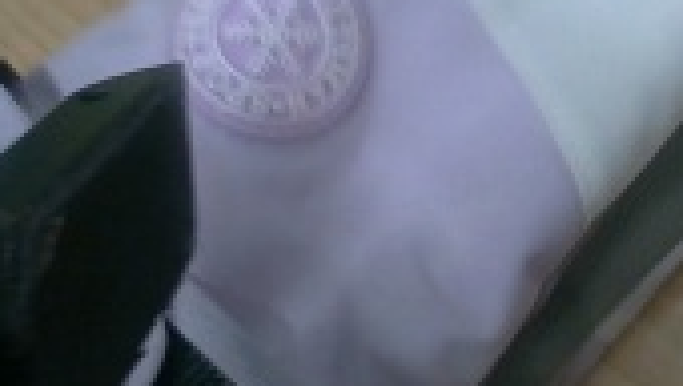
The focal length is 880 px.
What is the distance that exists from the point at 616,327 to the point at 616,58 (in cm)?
5.6

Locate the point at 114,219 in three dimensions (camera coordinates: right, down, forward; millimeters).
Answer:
(-19, 2, 80)

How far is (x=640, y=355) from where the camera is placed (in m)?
0.17

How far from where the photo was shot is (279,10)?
128mm

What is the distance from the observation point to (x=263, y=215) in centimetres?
11.3

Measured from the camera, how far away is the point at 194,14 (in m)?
0.13

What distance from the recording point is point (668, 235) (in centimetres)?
15.5

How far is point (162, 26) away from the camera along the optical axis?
13.1cm

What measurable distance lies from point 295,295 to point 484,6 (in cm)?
4.9

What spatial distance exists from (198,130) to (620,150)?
5.7 cm

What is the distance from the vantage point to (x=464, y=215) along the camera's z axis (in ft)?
0.39

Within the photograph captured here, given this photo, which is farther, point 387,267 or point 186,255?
point 387,267

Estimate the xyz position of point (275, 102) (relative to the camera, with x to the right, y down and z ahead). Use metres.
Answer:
(-0.009, -0.012, 0.119)

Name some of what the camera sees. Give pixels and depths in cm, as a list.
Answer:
- glove [464, 58]: 12.2 cm

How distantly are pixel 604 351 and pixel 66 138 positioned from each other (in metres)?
0.12

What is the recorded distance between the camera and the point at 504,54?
0.12m
